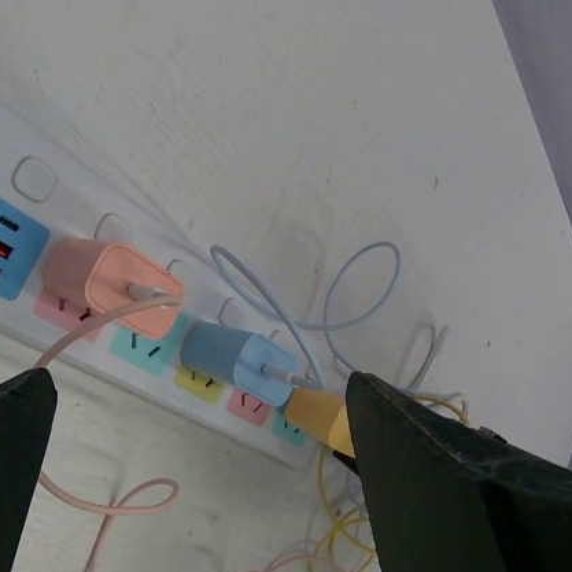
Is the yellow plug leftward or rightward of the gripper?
From what I can see, right.
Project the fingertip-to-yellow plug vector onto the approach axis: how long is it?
72 millimetres along the approach axis.
